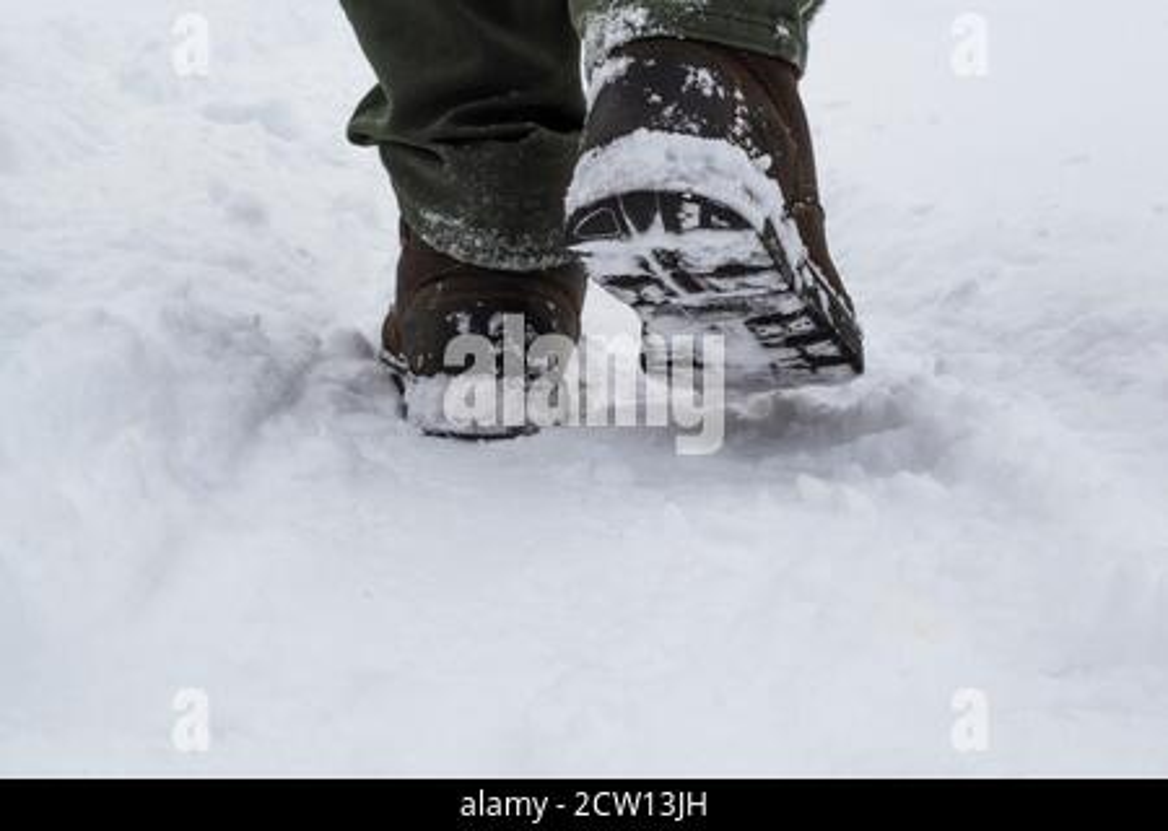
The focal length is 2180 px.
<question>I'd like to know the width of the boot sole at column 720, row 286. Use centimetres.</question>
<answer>About 9.5 centimetres, judging by the image.</answer>
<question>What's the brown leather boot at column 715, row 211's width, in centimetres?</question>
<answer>Around 13.0 centimetres across.</answer>
